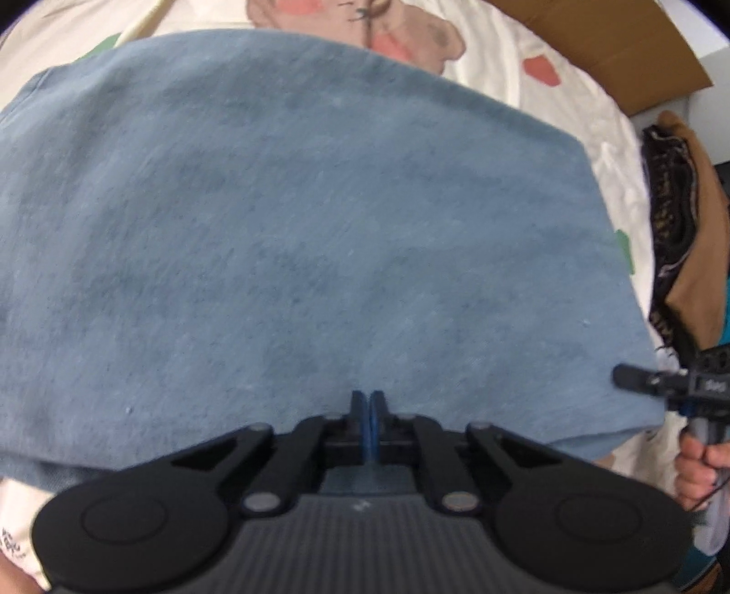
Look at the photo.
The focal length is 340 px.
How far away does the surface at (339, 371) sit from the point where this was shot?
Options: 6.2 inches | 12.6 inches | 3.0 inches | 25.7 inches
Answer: 6.2 inches
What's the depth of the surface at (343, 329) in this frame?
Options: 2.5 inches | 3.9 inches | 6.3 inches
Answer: 6.3 inches
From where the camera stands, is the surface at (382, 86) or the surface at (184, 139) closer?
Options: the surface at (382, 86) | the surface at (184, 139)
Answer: the surface at (184, 139)
